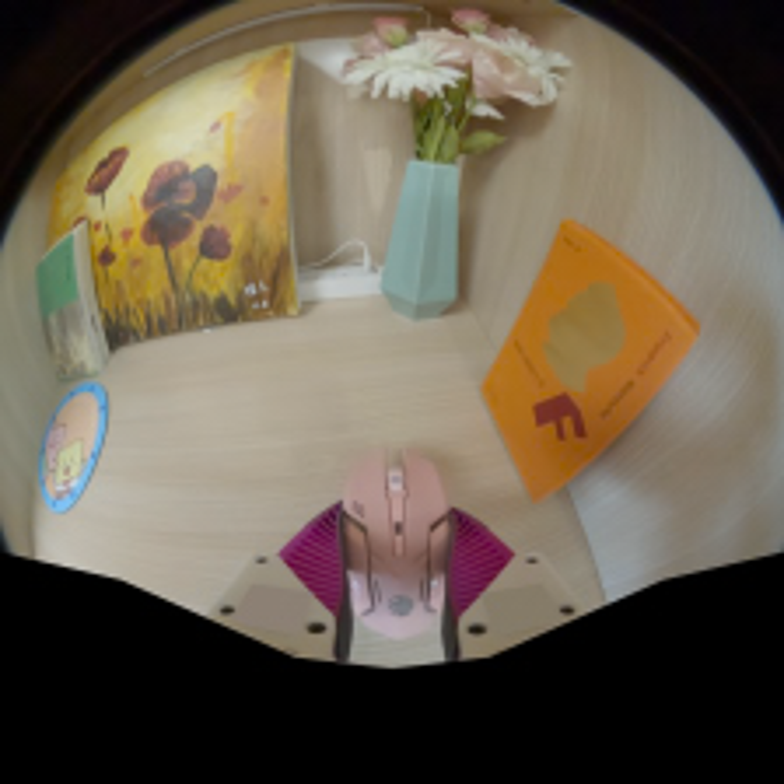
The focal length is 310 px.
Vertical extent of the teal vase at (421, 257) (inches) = 7.4
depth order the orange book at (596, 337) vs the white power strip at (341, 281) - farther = white power strip
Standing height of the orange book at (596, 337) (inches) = 7.4
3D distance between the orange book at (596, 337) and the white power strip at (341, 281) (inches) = 12.9
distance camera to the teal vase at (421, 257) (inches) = 11.9
